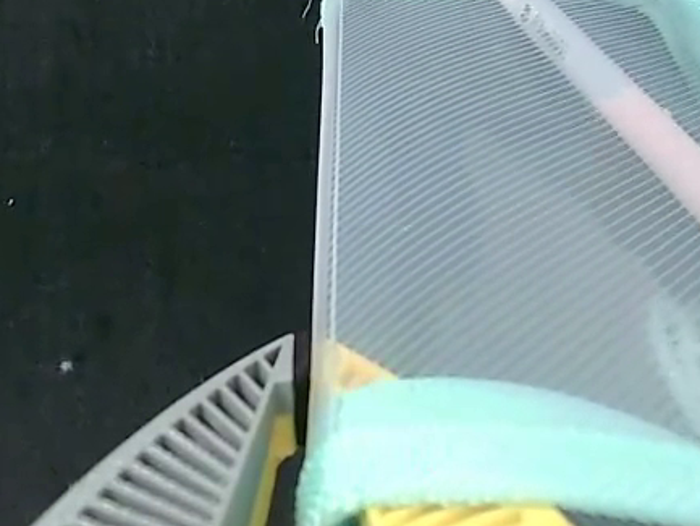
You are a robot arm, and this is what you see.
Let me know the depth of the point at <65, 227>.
approx. 24.5 centimetres

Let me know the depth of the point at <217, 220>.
approx. 24.6 centimetres

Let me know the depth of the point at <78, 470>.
approx. 24.9 centimetres

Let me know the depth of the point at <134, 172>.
approx. 24.5 centimetres

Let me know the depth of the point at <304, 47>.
approx. 24.4 centimetres

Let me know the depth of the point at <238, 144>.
approx. 24.5 centimetres

